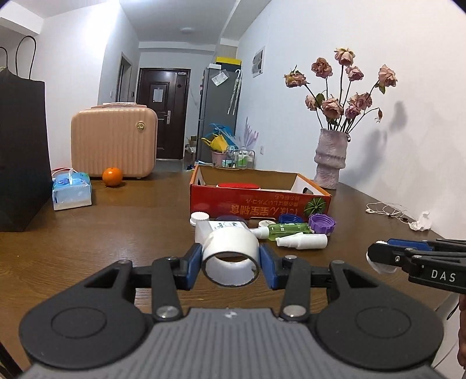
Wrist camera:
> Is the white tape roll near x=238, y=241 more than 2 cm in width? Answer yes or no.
Yes.
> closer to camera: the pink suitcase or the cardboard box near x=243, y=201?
The cardboard box.
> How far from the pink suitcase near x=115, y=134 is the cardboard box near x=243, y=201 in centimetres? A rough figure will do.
47 cm.
